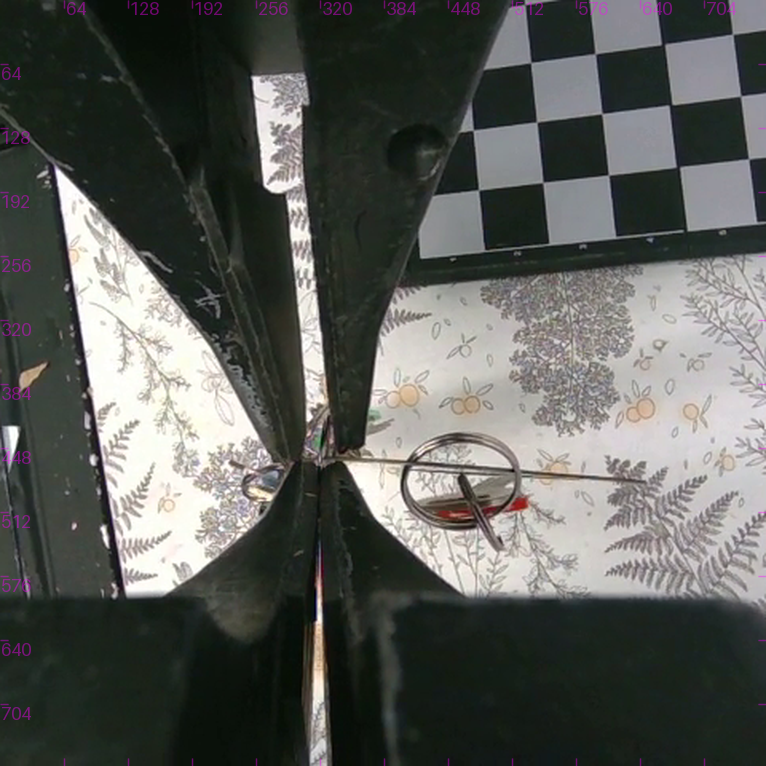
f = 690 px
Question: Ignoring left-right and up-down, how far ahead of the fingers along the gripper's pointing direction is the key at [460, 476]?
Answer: 14 cm

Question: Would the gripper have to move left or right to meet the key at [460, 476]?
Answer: right

